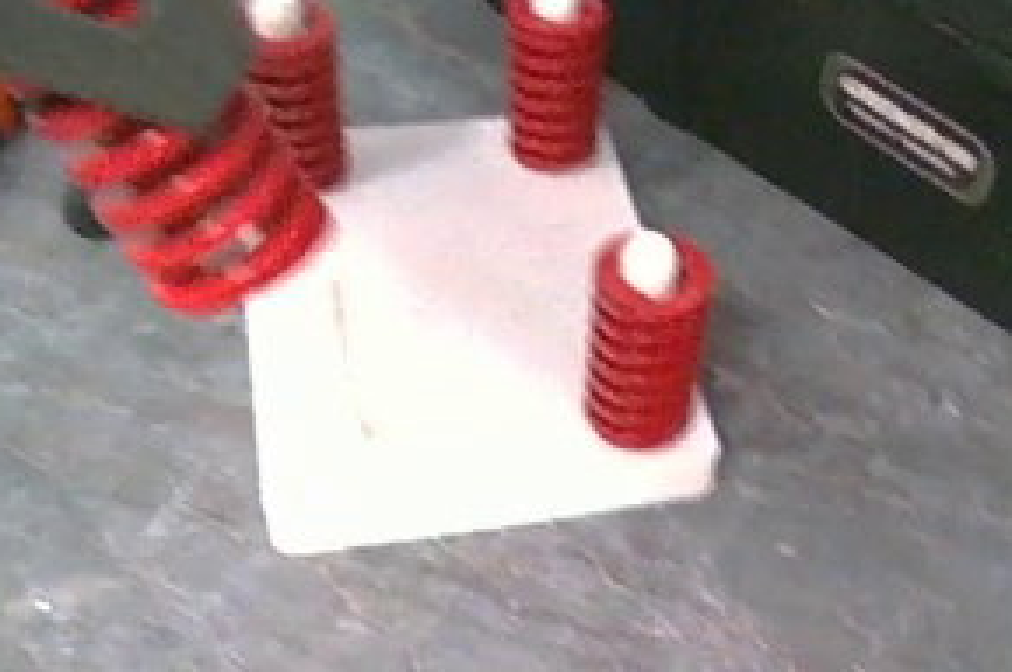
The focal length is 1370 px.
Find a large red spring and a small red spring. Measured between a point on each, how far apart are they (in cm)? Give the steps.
Large red spring: at (211, 215), depth ~ 18.1 cm
Small red spring: at (653, 278), depth ~ 32.6 cm
Offset in the image plane ~ 5.8 cm
Depth offset = 32.6 - 18.1 = 14.5 cm
Straight-line distance = sqrt(offset in the image plane**2 + depth offset**2) = sqrt(5.8**2 + 14.5**2) = 15.6 cm
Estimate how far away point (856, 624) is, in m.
0.353
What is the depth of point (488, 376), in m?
0.376
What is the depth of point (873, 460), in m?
0.390
